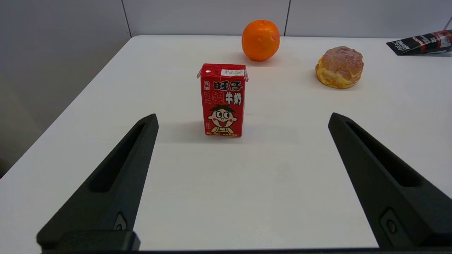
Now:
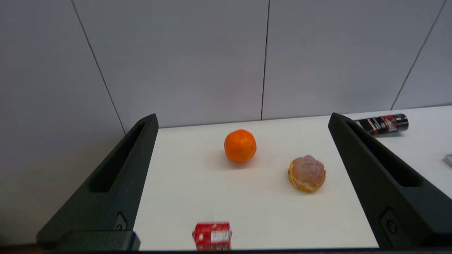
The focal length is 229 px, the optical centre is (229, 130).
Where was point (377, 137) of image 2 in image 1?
[423, 56]
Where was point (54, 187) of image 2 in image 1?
[55, 104]
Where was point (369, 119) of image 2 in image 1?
[415, 37]
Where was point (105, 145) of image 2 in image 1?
[110, 52]
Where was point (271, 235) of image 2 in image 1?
[293, 116]
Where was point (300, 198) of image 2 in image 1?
[330, 92]
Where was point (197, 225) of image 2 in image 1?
[206, 65]
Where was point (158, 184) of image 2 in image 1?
[162, 71]
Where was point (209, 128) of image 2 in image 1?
[225, 38]
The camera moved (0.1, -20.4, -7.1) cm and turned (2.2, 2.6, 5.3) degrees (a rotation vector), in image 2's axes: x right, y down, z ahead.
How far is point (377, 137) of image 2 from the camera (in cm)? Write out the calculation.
Match in image 1: (423, 56)
Lens distortion: small
With the camera's turn undone = (423, 56) rotated by (-2.2, -2.6, -5.3) degrees = (397, 52)
Disparity in y = 52 - 137 = -85 px
Pixels from centre = 52 - 130 = -78 px
Depth = (focal length * move down - pixels from centre * move ahead) / disparity = (229 * (-20.4) - (-78) * (-7.1)) / (-85) = (-4671.6 - 553.8) / (-85) = -5225.4 / (-85) = 61.5 cm
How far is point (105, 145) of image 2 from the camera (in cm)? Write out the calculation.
Match in image 1: (110, 52)
Lens distortion: small
With the camera's turn undone = (110, 52) rotated by (-2.2, -2.6, -5.3) degrees = (91, 72)
Disparity in y = 72 - 145 = -73 px
Pixels from centre = 72 - 130 = -58 px
Depth = (focal length * move down - pixels from centre * move ahead) / disparity = (229 * (-20.4) - (-58) * (-7.1)) / (-73) = (-4671.6 - 411.8) / (-73) = -5083.4 / (-73) = 69.6 cm
